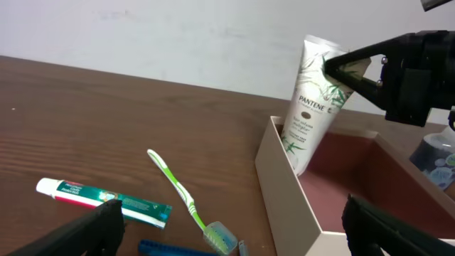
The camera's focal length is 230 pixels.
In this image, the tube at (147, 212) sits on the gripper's left.
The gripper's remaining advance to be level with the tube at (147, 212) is 120mm.
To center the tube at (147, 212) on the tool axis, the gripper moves 91mm to the left and 127mm down.
